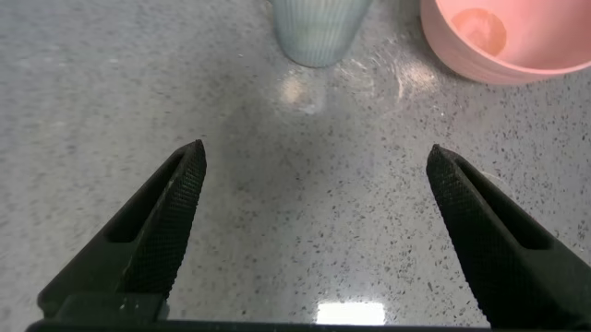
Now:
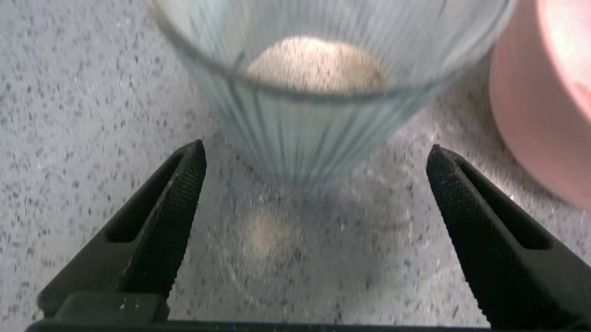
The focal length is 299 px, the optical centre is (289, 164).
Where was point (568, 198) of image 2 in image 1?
[453, 69]
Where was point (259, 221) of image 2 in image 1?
[289, 85]
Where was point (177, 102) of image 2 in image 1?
[241, 18]
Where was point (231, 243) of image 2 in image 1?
[274, 95]
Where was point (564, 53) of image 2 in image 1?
out of view
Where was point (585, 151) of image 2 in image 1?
[446, 33]
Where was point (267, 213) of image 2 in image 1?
[294, 81]
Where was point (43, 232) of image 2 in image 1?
[172, 88]
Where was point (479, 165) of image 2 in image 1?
[417, 58]
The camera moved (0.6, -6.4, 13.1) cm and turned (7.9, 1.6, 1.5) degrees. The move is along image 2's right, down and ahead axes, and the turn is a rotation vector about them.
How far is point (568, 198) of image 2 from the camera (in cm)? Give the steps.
In image 1: (453, 69)
Lens distortion: small
With the camera's turn undone = (453, 69) rotated by (-7.9, -1.6, -1.5) degrees = (435, 110)
Shift in x = 435 − 568 = -133 px
Pixels from centre = 435 − 289 = 146 px
Depth = (focal length × move right − pixels from centre × move ahead) ÷ shift = (299 × 0.6 − 146 × 13.1) ÷ (-133) = (179.4 − 1912.6) ÷ (-133) = -1733.2 ÷ (-133) = 13.0 cm
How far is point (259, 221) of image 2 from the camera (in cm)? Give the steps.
In image 1: (289, 85)
Lens distortion: small
With the camera's turn undone = (289, 85) rotated by (-7.9, -1.6, -1.5) degrees = (279, 128)
Shift in y = 128 − 221 = -93 px
Pixels from centre = 128 − 164 = -36 px
Depth = (focal length × move down − pixels from centre × move ahead) ÷ shift = (299 × (-6.4) − (-36) × 13.1) ÷ (-93) = (-1913.6 − (-471.6)) ÷ (-93) = -1442 ÷ (-93) = 15.5 cm
